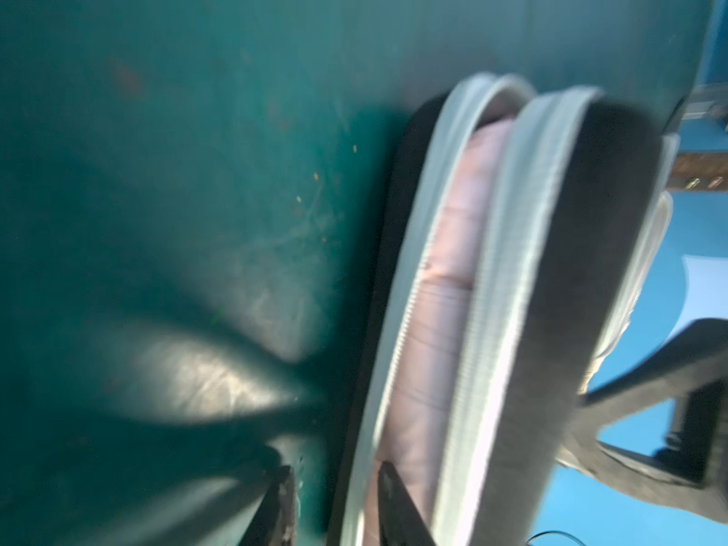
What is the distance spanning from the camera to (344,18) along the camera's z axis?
0.226ft

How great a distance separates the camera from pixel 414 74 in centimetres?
8.9

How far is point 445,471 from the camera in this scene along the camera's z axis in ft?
0.28

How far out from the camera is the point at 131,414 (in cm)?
5.5

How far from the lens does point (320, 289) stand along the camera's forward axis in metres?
0.08

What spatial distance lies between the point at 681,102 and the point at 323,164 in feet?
2.23

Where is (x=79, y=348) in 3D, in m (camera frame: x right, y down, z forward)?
(-0.048, 0.012, 0.047)

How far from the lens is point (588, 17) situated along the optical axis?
0.17 m

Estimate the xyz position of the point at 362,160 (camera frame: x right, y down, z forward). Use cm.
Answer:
(-0.1, -2.8, 8.3)

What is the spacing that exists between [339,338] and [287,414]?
0.085 ft

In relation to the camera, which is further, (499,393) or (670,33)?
(670,33)

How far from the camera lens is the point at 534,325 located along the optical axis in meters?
0.08

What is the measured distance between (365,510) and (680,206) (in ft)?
2.57

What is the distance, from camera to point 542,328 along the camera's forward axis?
78 mm

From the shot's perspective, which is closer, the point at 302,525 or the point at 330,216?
the point at 330,216

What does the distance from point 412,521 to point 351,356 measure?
4.6cm

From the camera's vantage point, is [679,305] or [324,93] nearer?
[324,93]
